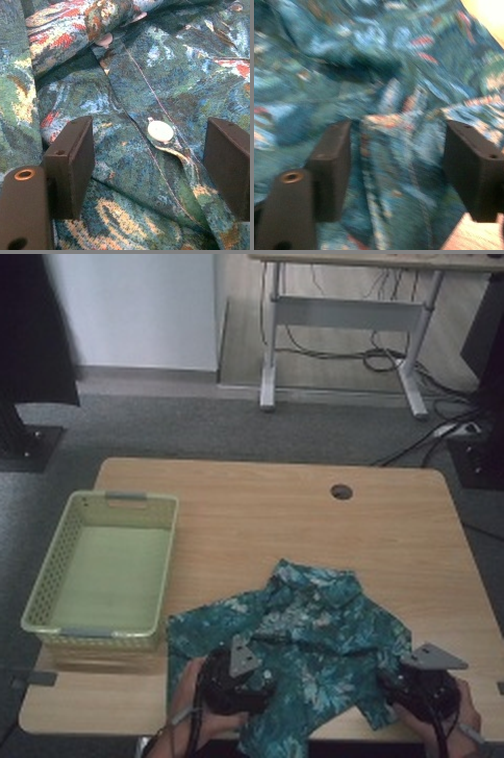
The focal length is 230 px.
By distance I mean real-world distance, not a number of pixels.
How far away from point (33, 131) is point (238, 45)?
5.71 inches

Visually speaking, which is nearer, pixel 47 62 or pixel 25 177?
pixel 25 177

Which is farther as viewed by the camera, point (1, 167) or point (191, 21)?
point (191, 21)

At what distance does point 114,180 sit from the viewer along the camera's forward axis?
91mm

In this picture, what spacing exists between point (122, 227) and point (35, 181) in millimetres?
40

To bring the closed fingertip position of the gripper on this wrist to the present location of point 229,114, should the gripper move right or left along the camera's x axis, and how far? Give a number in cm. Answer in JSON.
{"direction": "right", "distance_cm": 4.2}

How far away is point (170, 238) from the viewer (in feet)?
0.28

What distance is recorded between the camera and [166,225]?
0.09 metres

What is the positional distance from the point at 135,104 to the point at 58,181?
0.06m

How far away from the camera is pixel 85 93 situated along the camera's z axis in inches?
4.65

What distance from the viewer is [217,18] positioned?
169mm

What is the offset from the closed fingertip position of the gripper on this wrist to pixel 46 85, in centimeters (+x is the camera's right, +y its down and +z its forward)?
(-5.3, -2.8, 0.6)

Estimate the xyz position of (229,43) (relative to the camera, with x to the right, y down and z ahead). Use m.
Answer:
(0.074, -0.058, 0.157)

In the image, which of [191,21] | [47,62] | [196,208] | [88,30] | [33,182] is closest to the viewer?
[33,182]

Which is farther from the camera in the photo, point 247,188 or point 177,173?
point 177,173

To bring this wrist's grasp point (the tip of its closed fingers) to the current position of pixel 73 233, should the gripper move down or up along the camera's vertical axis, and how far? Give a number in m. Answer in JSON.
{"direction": "down", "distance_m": 0.033}

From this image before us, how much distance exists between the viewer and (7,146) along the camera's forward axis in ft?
0.30

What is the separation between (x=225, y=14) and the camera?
171mm

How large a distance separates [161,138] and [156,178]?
1.8 centimetres

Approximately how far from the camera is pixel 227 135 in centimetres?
8.0

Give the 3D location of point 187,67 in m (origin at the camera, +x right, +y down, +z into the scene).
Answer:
(0.037, -0.034, 0.134)

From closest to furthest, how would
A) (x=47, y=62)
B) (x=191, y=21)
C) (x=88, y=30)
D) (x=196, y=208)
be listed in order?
(x=196, y=208)
(x=47, y=62)
(x=88, y=30)
(x=191, y=21)

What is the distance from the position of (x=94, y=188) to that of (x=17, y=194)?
3.7 centimetres

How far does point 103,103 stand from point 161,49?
5.9 centimetres

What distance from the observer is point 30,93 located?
10.0cm

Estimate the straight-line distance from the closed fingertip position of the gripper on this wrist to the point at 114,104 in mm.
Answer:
25

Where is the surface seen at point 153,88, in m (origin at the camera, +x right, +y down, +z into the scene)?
(0.016, -0.020, 0.125)
